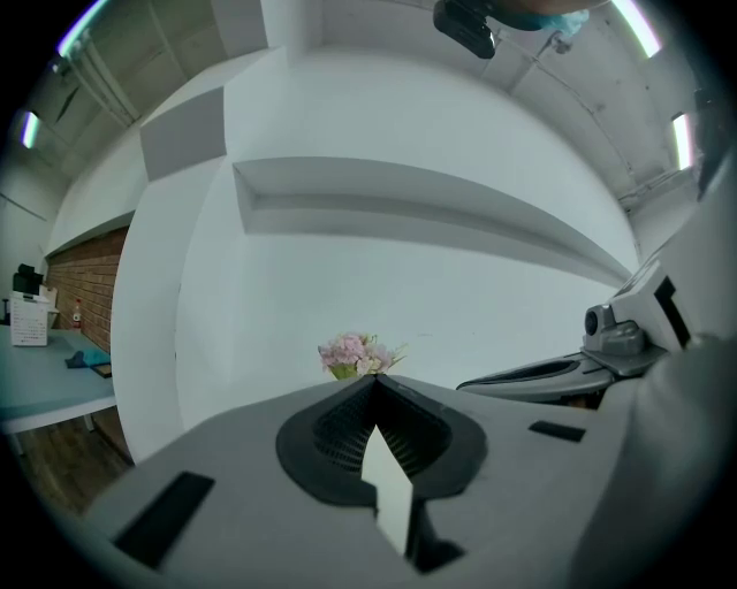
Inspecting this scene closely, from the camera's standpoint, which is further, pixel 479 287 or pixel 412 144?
pixel 479 287

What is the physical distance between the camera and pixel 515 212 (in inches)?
19.07

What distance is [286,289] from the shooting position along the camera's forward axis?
1.511 feet

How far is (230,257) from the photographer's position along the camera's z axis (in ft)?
1.368

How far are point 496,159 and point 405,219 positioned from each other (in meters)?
0.369

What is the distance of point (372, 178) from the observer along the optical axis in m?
0.441

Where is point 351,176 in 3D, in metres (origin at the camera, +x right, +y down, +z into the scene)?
(-0.049, -0.331, 0.433)

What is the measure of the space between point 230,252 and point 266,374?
1.190 ft

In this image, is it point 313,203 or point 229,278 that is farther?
point 313,203

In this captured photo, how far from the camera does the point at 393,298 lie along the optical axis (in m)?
0.486

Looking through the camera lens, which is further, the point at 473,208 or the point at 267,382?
the point at 473,208

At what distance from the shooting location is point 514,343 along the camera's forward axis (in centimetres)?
50.1

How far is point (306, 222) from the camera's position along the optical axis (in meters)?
0.497

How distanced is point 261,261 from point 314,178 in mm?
290

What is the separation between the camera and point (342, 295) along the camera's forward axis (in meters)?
0.474

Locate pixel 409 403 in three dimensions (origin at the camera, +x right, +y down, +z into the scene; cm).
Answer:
(2.0, 5.4, 7.6)

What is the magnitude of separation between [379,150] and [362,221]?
21.0 cm
